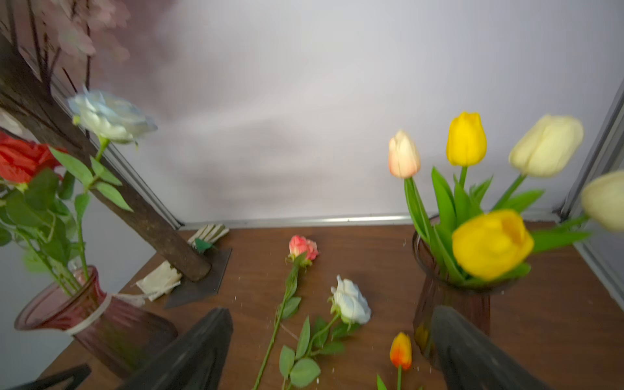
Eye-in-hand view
**What distance is the yellow tulip at column 492, row 241 from the robot's fingertips?**
10.1 centimeters.

**Which direction and how far sideways to align the fingertips with the orange tulip at column 401, row 344?**
Probably 12.0 centimeters to the right.

**Which direction along each gripper axis, and how far, to get the fingertips on the cream tulip at column 404, row 157?**
That's 8.0 centimeters to the right, 1.9 centimeters up and 16.1 centimeters forward.

**Would the hand remain short of the orange tulip at column 401, row 344 following a 30 centimeters forward move along its axis? (yes/no)**
no

**For alignment with the orange tulip at column 401, row 344, how much vertical motion in the tool frame does the gripper need?**
Moving 26.1 centimeters down aligns it.

